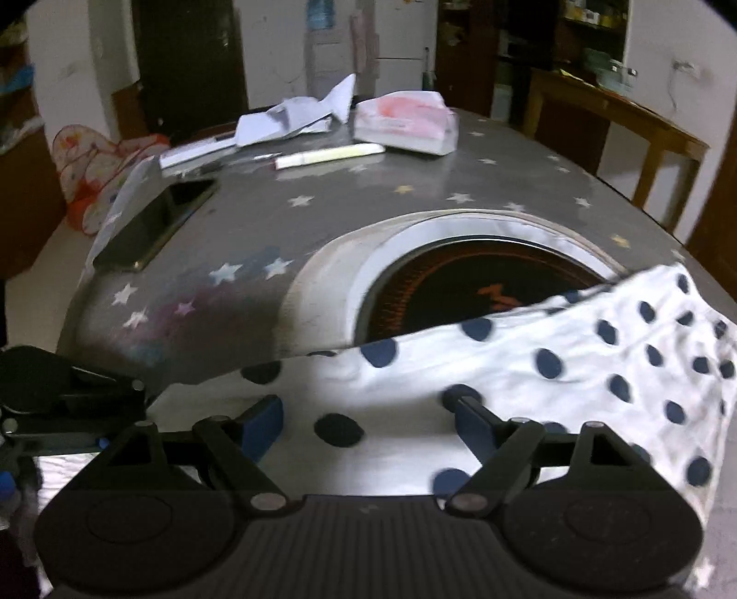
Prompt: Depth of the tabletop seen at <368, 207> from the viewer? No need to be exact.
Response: 30 cm

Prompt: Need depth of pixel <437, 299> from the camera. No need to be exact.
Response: 23 cm

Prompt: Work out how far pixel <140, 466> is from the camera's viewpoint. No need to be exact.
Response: 6 cm

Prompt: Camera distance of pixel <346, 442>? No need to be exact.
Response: 14 cm

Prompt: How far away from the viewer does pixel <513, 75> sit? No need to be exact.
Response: 262 cm

